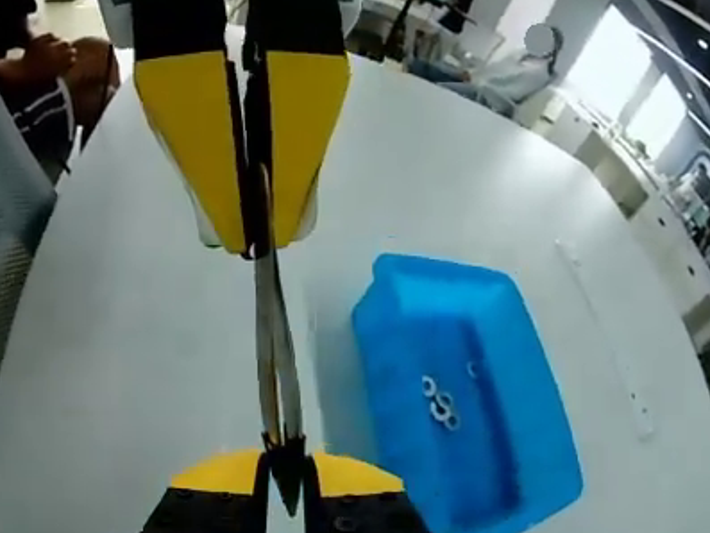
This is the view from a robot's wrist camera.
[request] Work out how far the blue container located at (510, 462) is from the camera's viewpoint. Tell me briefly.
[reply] Depth: 0.223 m.
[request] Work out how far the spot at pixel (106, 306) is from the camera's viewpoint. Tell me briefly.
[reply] Depth: 0.177 m.
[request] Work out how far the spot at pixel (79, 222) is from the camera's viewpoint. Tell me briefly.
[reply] Depth: 0.200 m.
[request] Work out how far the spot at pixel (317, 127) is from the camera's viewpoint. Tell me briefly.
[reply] Depth: 0.080 m.
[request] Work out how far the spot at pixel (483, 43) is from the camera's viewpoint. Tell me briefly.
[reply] Depth: 2.844 m.
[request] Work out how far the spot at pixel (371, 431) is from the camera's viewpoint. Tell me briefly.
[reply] Depth: 0.202 m.
